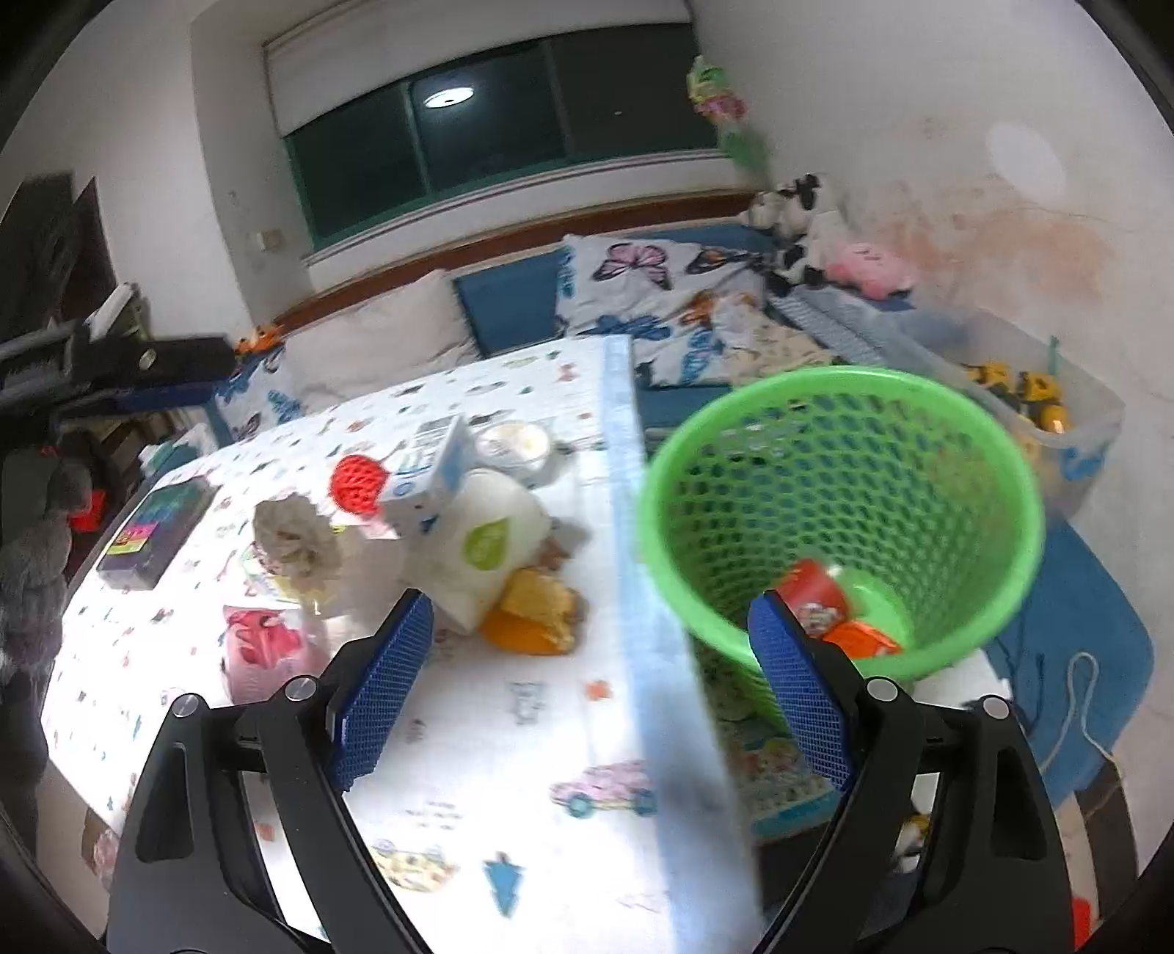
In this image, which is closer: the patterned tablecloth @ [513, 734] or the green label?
patterned tablecloth
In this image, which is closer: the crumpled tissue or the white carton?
crumpled tissue
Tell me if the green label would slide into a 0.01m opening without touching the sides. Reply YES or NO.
NO
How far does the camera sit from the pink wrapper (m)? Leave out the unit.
0.220
